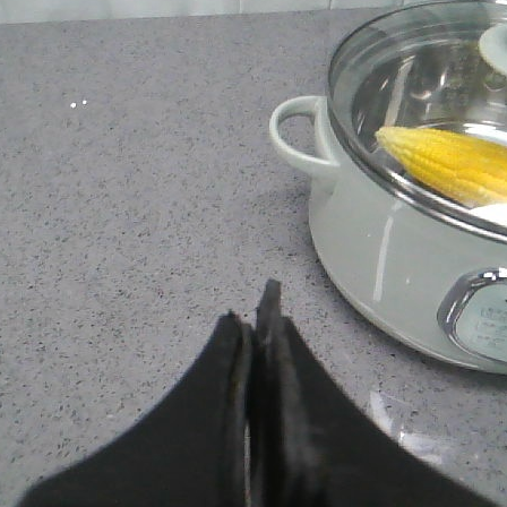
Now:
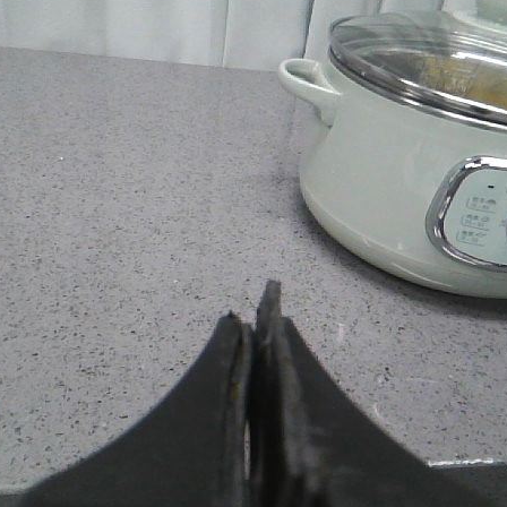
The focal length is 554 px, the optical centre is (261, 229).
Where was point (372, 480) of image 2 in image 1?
on the gripper
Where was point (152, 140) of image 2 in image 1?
[159, 152]
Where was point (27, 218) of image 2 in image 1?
[33, 291]
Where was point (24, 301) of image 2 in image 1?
[31, 410]
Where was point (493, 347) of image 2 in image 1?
out of view
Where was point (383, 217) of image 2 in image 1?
[391, 303]
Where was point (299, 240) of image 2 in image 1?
[311, 291]
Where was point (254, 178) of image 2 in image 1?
[267, 197]
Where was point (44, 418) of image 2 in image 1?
out of view
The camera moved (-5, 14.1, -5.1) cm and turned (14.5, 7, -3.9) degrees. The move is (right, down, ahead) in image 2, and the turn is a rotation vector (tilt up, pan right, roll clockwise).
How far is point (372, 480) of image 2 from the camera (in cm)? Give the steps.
Match in image 1: it moves with the camera, so can't triangulate
Depth by eye ≈ 6.2 cm
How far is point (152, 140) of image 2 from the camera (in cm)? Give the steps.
Match in image 1: (159, 152)
Lens distortion: small
With the camera's turn undone = (159, 152) rotated by (-14.5, -7, 3.9) degrees = (88, 284)
Disparity in y = 284 - 140 = 144 px
Pixels from centre = 284 - 229 = 55 px
Depth = (focal length · move down - pixels from centre · move ahead) / disparity = (554 · 14.1 - 55 · (-5.1)) / 144 = (7811.4 - (-280.5)) / 144 = 8091.9 / 144 = 56.2 cm
